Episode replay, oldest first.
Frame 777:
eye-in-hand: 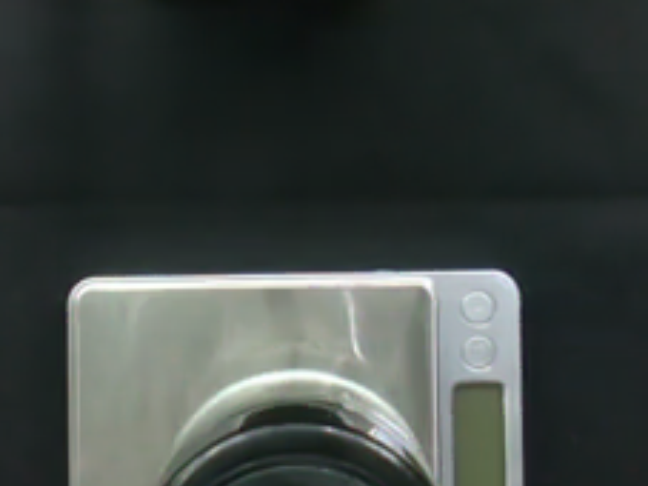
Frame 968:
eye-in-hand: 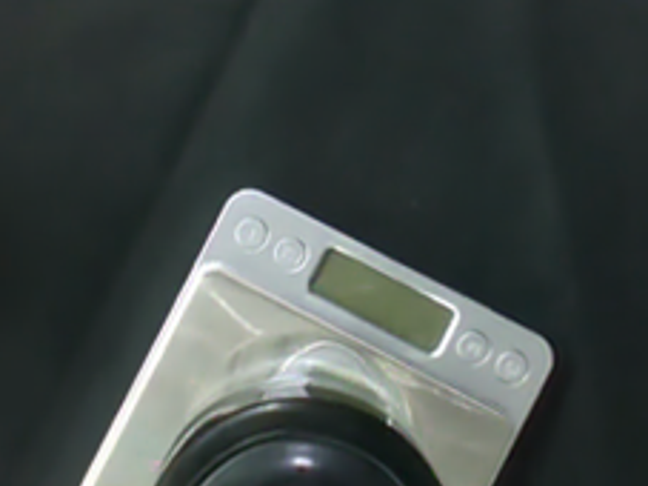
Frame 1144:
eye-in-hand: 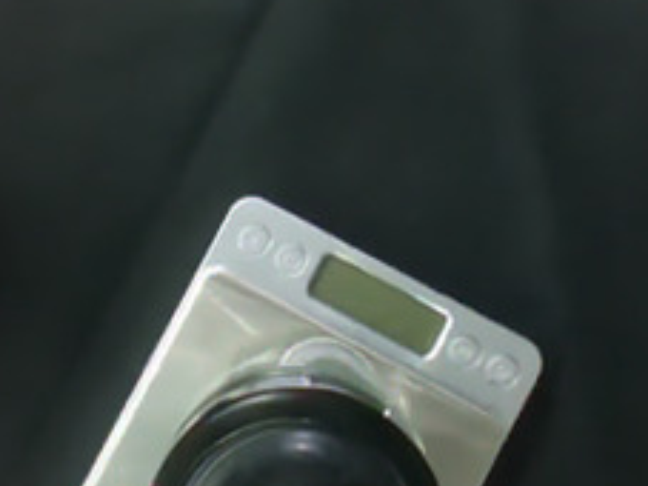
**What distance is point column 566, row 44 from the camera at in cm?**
40 cm

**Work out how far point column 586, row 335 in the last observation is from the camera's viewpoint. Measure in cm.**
40 cm

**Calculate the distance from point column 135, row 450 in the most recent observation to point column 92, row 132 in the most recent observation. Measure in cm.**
10 cm

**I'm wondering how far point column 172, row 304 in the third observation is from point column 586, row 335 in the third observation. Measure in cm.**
13 cm

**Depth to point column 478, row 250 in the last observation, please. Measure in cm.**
40 cm

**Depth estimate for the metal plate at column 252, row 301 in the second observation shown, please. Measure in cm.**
37 cm

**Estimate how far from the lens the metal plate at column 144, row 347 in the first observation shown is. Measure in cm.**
36 cm

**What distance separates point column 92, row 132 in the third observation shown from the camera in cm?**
40 cm

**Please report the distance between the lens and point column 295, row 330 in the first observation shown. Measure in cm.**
36 cm

